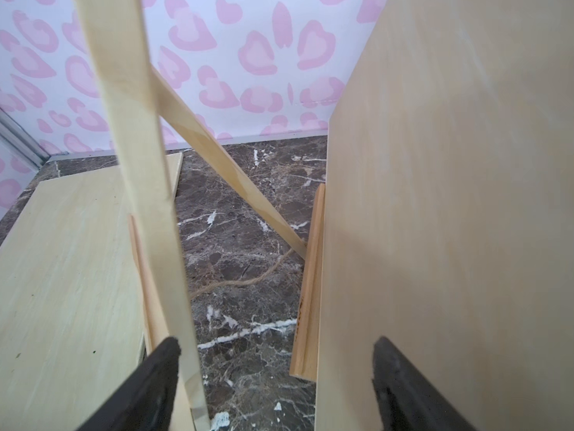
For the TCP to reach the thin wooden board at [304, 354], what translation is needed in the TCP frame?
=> Head 0.030 metres right, 0.150 metres down and 0.105 metres forward.
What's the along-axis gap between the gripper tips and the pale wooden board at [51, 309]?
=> Something like 0.186 metres.
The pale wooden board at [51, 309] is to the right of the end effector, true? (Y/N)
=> N
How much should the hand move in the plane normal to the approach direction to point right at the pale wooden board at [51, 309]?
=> The in-plane displacement from the gripper axis to the pale wooden board at [51, 309] amounts to 0.297 metres left and 0.186 metres down.
